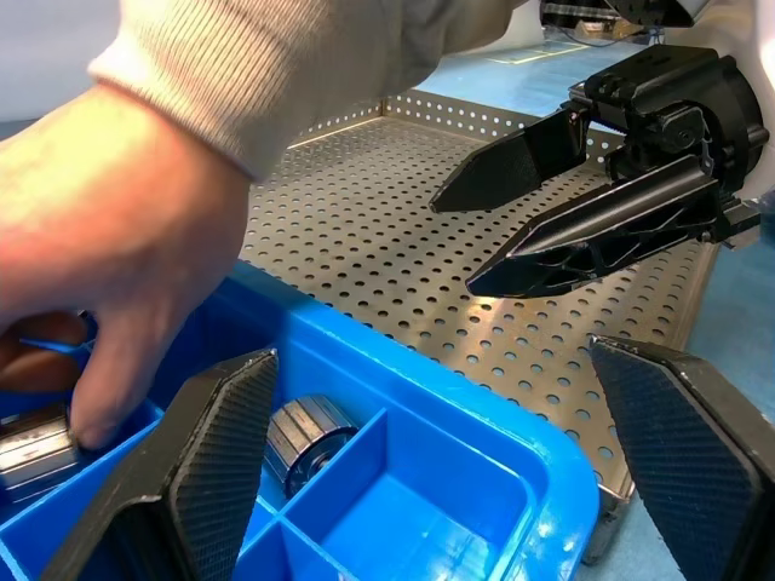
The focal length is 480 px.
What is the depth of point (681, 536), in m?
0.074
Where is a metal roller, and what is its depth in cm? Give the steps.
Pixel: (310, 429)
Endpoints: (270, 469), (333, 405)
Apparent size = sqrt((333 - 270)**2 + (469 - 405)**2) = 90 px
Actual size ~ 3.1 cm
Distance = focal length * actual size / apparent size = 480 * 3.1 / 90 = 16.5 cm
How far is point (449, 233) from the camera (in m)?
0.374
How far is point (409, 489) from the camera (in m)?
0.182
